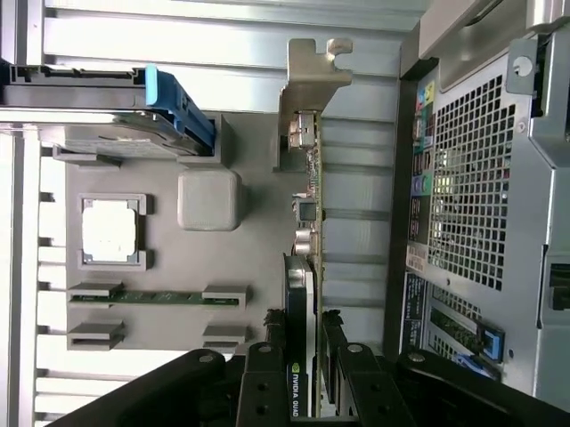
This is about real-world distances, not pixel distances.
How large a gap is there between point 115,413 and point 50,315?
0.301 m

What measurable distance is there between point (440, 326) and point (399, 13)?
265 mm

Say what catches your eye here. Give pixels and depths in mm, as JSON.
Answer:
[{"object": "grey tray", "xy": [259, 240], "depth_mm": 309}, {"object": "memory stick", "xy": [151, 296], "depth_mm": 296}, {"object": "computer case", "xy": [472, 178], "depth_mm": 204}, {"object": "slatted worktop", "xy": [223, 53], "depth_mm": 304}, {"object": "gpu", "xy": [306, 276], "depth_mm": 147}, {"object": "hard drive", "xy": [108, 139], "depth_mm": 198}]

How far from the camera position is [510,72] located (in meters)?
0.159

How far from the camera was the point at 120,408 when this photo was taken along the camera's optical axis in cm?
7.6

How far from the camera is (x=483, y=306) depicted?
186 mm

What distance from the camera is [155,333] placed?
0.309m

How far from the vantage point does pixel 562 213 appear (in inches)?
5.65

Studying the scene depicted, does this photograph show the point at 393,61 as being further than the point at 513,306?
Yes

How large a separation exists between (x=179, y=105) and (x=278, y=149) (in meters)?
0.112

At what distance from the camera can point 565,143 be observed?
0.507ft

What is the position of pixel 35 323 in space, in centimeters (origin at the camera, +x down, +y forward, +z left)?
(9.6, 31.5, 22.6)

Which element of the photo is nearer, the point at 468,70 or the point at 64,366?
the point at 468,70

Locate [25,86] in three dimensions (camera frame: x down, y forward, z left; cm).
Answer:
(-5.8, 15.2, 11.4)

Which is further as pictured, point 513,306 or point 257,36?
point 257,36

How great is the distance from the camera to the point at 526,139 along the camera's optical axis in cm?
15.8

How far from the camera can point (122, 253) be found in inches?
11.51

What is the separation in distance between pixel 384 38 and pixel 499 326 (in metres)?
0.249
